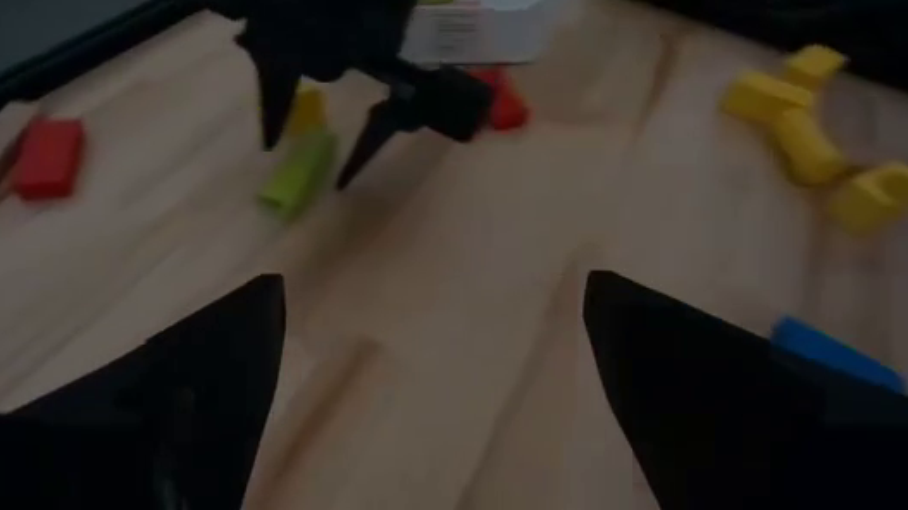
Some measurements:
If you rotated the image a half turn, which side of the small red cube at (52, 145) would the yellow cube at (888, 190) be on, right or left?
left
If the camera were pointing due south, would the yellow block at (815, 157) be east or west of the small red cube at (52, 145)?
west
